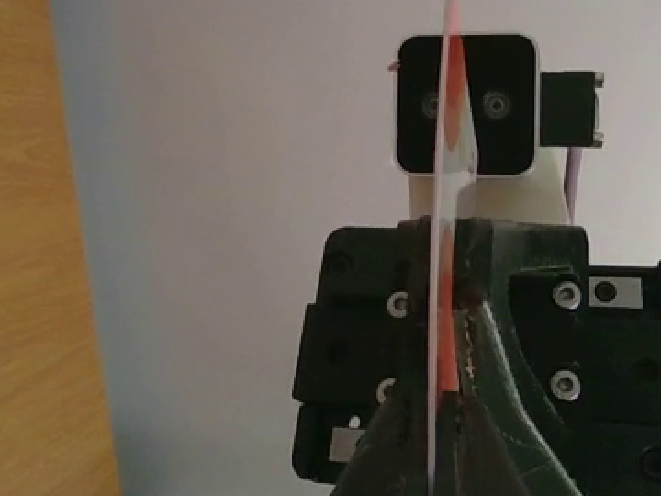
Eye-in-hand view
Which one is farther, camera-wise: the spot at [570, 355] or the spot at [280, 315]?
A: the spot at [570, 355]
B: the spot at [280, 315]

B

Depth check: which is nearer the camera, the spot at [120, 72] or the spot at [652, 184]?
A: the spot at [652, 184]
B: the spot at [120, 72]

A

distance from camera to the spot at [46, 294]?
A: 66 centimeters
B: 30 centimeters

A

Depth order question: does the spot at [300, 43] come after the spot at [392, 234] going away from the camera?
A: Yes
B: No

A

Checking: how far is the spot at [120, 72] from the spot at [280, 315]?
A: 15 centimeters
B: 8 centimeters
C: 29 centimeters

C

